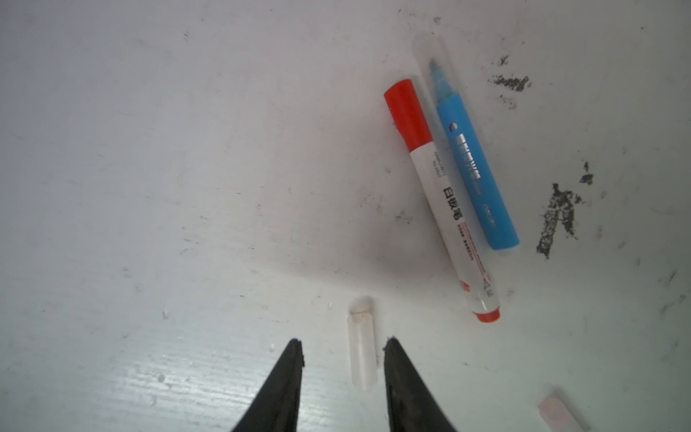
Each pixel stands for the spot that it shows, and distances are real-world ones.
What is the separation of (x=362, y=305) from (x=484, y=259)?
84 mm

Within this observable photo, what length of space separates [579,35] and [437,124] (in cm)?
12.0

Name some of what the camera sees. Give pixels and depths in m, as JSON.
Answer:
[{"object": "blue pen", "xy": [475, 168], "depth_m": 0.148}, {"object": "pinkish translucent cap", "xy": [556, 411], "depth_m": 0.157}, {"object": "short translucent whitish plastic cap", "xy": [362, 347], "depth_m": 0.148}]

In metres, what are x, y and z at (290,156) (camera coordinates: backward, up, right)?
(-0.151, 0.032, -0.033)

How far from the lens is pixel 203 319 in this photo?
143 millimetres

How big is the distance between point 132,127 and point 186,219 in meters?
0.061

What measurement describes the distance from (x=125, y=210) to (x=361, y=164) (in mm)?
143

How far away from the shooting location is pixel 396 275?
153 mm

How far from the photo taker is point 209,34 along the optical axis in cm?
15.0

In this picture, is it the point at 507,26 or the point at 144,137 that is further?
the point at 507,26

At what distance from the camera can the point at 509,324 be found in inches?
6.20

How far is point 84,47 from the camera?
14.4 centimetres

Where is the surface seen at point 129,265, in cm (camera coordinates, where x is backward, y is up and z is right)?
(-14.1, -2.9, -12.5)

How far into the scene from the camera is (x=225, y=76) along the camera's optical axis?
0.491ft

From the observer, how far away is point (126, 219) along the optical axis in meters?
0.142

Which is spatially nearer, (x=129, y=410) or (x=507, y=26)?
(x=129, y=410)

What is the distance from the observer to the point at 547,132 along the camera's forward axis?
165 millimetres
